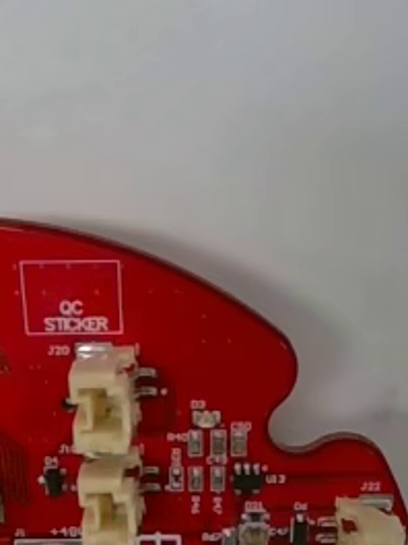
Let me know the depth of the circuit board at pixel (48, 527).
a. 8 centimeters
b. 4 centimeters
a.
Find the distance between the spot at pixel (182, 172) and the camera.
a. 9 centimeters
b. 5 centimeters
c. 3 centimeters
a.
In the actual world, the spot at pixel (182, 172) is how far from the circuit board at pixel (48, 527)?
a. 2 centimeters
b. 4 centimeters
c. 1 centimeter
b.
how far away is the spot at pixel (54, 168) from the camera in this shot
a. 4 centimeters
b. 9 centimeters
c. 17 centimeters
d. 34 centimeters
b.
distance from the spot at pixel (318, 174) to the spot at pixel (310, 461)?
a. 3 centimeters
b. 2 centimeters
a.
What's the camera's distance to the spot at pixel (118, 193)?
a. 17 centimeters
b. 9 centimeters
b.
